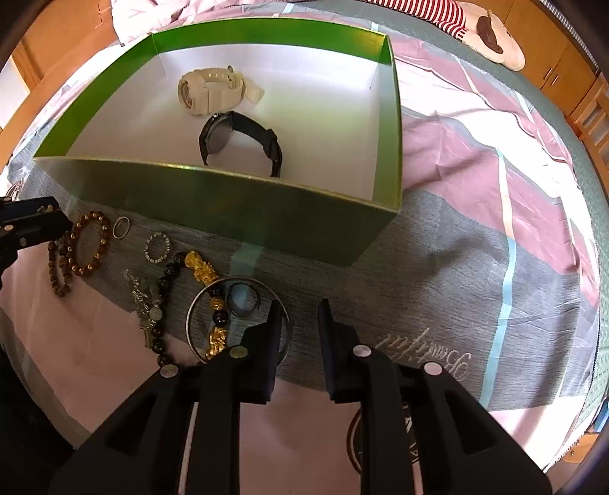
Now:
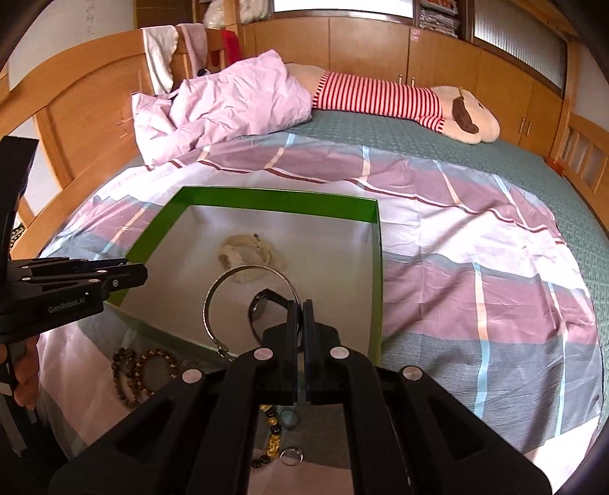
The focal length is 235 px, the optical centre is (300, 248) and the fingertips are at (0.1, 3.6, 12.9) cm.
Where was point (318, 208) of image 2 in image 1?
[313, 38]
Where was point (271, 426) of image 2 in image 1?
[214, 312]
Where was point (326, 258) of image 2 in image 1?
[318, 96]
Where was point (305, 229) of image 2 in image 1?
[296, 65]
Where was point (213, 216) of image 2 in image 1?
[184, 62]
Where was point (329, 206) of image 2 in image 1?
[327, 36]
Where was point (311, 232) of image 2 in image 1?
[303, 70]
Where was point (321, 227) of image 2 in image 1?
[315, 63]
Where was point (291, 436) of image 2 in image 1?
[244, 325]
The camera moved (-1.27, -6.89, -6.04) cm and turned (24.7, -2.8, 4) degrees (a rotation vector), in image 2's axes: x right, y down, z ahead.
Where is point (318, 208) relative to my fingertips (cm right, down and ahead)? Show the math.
Match in image 1: (313, 38)
Lens distortion: too large to triangulate
Depth ≈ 28.7 cm
Right of the camera = (x - centre x) * depth / focal length = (318 - 300) * 28.7 / 235 = 2.2 cm
Down from the camera = (y - centre y) * depth / focal length = (208 - 248) * 28.7 / 235 = -4.9 cm
From the fingertips = (right, down, depth) - fingertips = (2.2, -4.9, 28.7) - (0.1, 3.6, 12.9) = (2.1, -8.5, 15.8) cm
Between the fingers? no
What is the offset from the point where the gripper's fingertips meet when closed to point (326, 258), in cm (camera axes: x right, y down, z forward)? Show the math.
Match in image 1: (318, 96)
Lens distortion: too large to triangulate
Depth ≈ 29.5 cm
Right of the camera = (x - centre x) * depth / focal length = (326 - 300) * 29.5 / 235 = 3.3 cm
Down from the camera = (y - centre y) * depth / focal length = (258 - 248) * 29.5 / 235 = 1.3 cm
From the fingertips = (right, down, depth) - fingertips = (3.3, 1.3, 29.5) - (0.1, 3.6, 12.9) = (3.2, -2.3, 16.6) cm
Between the fingers? no
